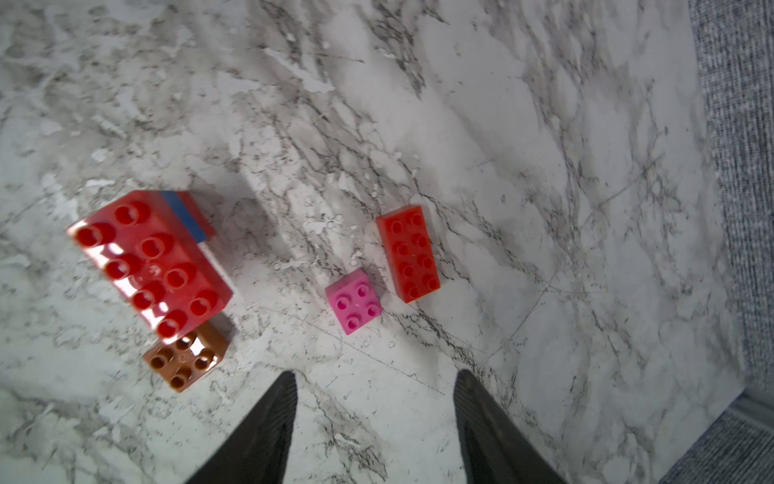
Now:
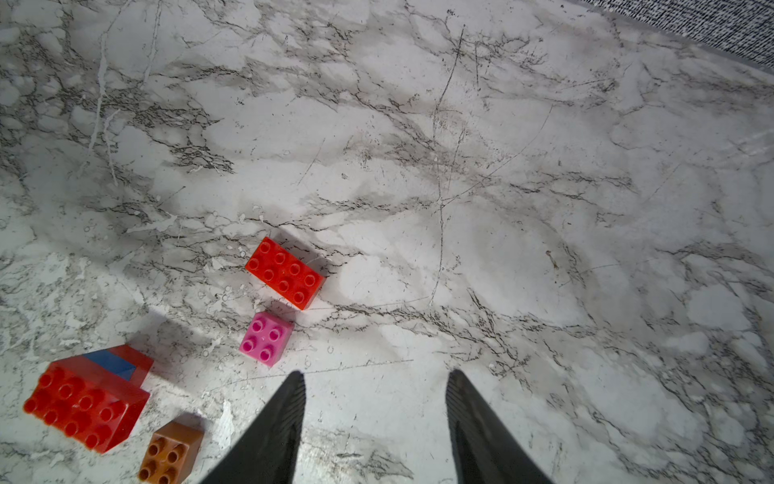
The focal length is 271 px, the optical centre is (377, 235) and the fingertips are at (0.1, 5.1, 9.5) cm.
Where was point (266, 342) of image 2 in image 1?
[357, 310]
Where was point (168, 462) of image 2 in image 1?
[191, 363]
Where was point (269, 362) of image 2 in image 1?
[350, 331]
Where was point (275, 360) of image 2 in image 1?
[354, 331]
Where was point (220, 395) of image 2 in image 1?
[267, 318]
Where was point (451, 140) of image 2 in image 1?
[588, 242]
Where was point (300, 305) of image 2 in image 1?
[407, 297]
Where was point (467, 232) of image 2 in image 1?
[544, 324]
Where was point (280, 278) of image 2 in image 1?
[410, 261]
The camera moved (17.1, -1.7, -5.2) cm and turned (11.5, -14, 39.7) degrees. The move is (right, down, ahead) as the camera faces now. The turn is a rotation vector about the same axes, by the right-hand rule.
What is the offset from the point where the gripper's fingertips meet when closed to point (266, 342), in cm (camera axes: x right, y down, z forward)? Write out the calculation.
Match in image 1: (357, 310)
Lens distortion: small
Without the rotation = (357, 310) rotated by (-11.5, 14, -39.7) degrees = (499, 344)
Shift in x = 499 - 266 = 233 px
Pixels from centre = 499 - 377 = 122 px
Depth = (focal length * move right - pixels from centre * move ahead) / shift = (271 * 17.1 - 122 * (-5.2)) / 233 = (4634.1 - (-634.4)) / 233 = 5268.5 / 233 = 22.6 cm
Right of the camera: about -9.3 cm
Down from the camera: about 8.4 cm
From the fingertips = (right, down, depth) - fingertips = (-9.3, 8.4, 22.6) - (0.1, 5.1, 9.5) = (-9.4, 3.3, 13.1) cm
If I closed now, would that point be between the fingertips? no
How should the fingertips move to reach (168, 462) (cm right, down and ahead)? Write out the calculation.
Match in image 1: (191, 363)
Lens distortion: small
Without the rotation = (191, 363) rotated by (-11.5, 14, -39.7) degrees = (395, 497)
Shift in x = 395 - 168 = 227 px
Pixels from centre = 395 - 377 = 18 px
Depth = (focal length * move right - pixels from centre * move ahead) / shift = (271 * 17.1 - 18 * (-5.2)) / 227 = (4634.1 - (-93.6)) / 227 = 4727.7 / 227 = 20.8 cm
Right of the camera: about -16.1 cm
Down from the camera: about 16.3 cm
From the fingertips = (right, down, depth) - fingertips = (-16.1, 16.3, 20.8) - (0.1, 5.1, 9.5) = (-16.2, 11.2, 11.3) cm
If I closed now, would that point be between the fingertips? no
